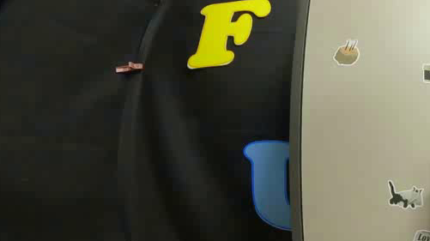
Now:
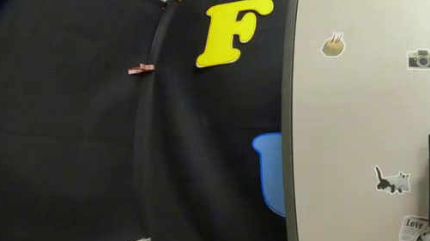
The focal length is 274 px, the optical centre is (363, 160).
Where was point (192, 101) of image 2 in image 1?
[181, 104]
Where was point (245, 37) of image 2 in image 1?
[239, 39]
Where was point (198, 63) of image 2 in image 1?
[190, 64]
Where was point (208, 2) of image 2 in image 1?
[204, 0]
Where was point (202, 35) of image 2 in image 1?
[195, 35]
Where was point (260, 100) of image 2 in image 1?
[253, 106]
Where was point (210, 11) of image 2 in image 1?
[205, 10]
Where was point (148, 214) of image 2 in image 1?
[132, 221]
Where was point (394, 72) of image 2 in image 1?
[409, 84]
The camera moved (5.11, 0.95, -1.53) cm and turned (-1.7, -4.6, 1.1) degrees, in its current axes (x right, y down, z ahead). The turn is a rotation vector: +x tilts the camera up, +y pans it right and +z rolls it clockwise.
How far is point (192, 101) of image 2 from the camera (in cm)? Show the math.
Same point in image 1: (181, 104)
Lens distortion: too large to triangulate
Depth by eye ≈ 81.2 cm
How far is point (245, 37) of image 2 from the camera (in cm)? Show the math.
Same point in image 1: (239, 39)
Lens distortion: too large to triangulate
Depth by eye ≈ 80.9 cm
